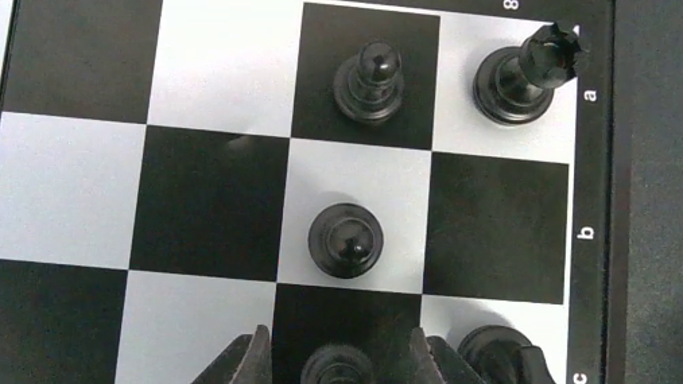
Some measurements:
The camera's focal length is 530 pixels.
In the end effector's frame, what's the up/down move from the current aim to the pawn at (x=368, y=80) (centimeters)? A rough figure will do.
Up 5 cm.
